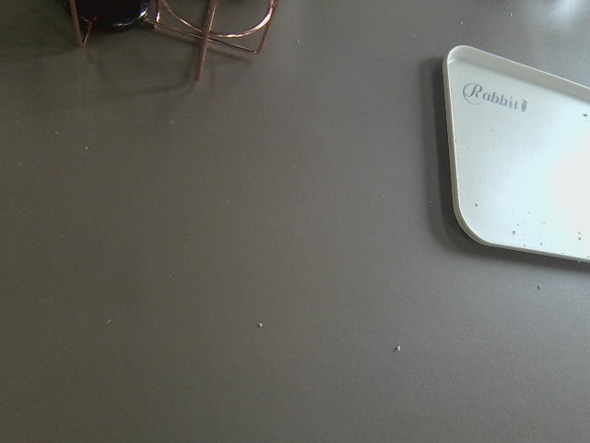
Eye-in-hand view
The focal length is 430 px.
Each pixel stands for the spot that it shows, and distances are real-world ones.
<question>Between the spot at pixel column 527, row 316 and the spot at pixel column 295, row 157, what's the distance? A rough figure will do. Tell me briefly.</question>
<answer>10 inches</answer>
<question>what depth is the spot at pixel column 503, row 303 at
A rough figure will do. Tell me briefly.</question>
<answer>Estimated at 15 inches.</answer>
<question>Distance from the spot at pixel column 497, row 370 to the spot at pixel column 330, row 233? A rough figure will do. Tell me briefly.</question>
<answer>I'd say 7 inches.</answer>
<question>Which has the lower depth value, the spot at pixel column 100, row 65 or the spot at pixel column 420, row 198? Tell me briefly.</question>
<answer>Looks like the spot at pixel column 100, row 65.</answer>
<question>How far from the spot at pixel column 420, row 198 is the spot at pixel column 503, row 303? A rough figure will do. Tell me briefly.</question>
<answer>roughly 5 inches</answer>
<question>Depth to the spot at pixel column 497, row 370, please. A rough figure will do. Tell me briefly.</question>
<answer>Maybe 14 inches.</answer>
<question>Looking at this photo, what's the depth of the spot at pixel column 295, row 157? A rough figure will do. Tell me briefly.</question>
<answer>That's 14 inches.</answer>
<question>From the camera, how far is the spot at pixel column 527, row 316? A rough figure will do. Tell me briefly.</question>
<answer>It's 15 inches away.</answer>
